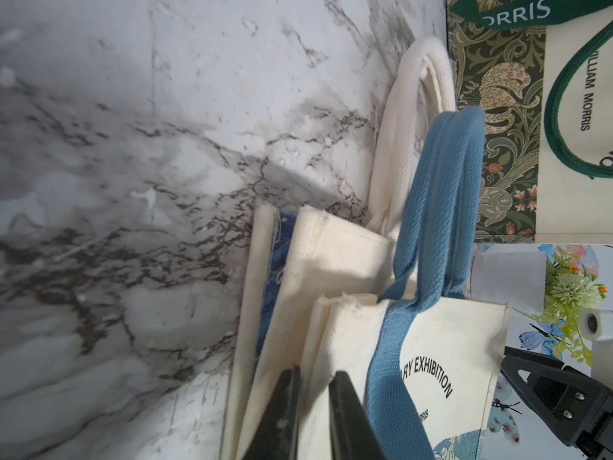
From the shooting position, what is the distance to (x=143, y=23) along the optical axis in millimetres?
79

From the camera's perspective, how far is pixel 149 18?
0.081 metres

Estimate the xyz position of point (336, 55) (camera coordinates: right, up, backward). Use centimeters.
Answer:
(1.8, 9.5, -15.1)

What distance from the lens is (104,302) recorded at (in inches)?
2.90

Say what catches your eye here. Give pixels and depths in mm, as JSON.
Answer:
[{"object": "canvas bag", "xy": [438, 358], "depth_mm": 190}]

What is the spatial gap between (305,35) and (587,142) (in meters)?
0.347

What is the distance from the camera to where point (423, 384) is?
0.182 meters

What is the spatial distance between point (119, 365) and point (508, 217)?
1.427 ft

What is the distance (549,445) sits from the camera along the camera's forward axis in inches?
22.54

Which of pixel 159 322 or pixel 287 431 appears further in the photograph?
pixel 159 322

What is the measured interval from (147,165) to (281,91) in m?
0.069

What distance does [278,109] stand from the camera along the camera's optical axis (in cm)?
12.0

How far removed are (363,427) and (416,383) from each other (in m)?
0.137

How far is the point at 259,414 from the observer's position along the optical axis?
0.320 feet

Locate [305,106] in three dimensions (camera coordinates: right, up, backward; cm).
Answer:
(0.0, 5.9, -13.4)

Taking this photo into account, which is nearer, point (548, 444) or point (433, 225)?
point (433, 225)

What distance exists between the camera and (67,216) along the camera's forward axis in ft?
0.222

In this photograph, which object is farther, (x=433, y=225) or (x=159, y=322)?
(x=433, y=225)
